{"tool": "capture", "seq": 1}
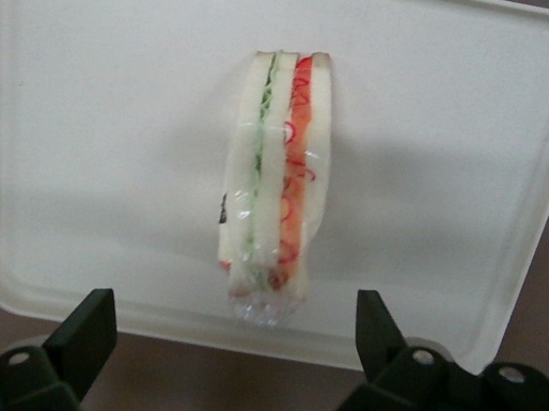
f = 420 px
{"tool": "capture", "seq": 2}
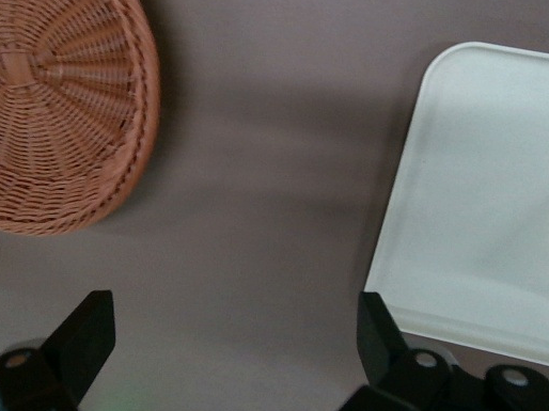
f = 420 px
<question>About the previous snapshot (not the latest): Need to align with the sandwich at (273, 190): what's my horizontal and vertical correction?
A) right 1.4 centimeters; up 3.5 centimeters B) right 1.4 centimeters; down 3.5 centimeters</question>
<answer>A</answer>
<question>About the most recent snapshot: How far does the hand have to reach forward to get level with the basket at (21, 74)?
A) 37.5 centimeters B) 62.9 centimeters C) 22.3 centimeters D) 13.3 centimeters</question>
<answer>C</answer>
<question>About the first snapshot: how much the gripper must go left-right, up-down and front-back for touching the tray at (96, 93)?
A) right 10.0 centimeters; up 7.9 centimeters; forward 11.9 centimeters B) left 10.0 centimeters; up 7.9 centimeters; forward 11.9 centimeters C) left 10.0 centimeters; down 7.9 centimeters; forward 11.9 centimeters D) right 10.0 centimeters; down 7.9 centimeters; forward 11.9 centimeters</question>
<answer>B</answer>
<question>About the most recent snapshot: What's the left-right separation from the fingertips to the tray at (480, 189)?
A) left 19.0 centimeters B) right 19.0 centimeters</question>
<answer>B</answer>
